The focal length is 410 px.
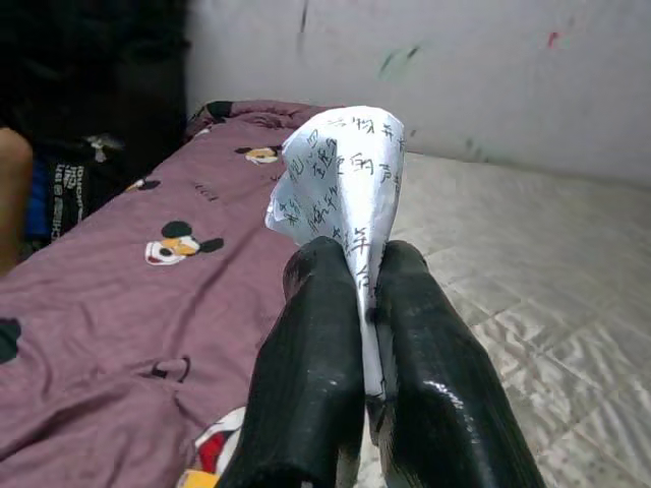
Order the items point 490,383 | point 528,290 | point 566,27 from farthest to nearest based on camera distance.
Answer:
1. point 566,27
2. point 528,290
3. point 490,383

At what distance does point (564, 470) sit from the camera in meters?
0.462

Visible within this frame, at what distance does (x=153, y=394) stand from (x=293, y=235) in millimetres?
367

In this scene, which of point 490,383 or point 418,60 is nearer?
point 490,383

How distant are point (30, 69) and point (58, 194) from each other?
327 mm

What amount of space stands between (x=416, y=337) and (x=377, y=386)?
0.012 m

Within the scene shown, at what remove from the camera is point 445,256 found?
0.812 m

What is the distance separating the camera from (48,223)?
3.807ft

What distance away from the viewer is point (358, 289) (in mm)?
78

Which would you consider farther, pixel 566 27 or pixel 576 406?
pixel 566 27

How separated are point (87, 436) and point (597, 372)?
0.645 meters

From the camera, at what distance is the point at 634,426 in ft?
1.709

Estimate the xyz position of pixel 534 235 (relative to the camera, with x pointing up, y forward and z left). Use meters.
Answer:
(0.016, 0.924, -0.470)

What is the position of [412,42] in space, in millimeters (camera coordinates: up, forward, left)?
(578, 1184, -252)

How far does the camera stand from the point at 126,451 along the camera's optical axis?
0.380 m

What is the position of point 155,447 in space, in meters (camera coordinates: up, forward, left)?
(-0.195, 0.393, 0.162)

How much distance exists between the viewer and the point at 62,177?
1131 mm

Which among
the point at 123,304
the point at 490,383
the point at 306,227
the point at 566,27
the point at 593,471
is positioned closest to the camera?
the point at 490,383

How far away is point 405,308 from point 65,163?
4.263ft

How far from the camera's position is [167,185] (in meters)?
0.902

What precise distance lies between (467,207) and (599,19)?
62.9cm

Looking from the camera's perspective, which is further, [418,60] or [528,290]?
[418,60]

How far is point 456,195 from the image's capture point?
3.482ft
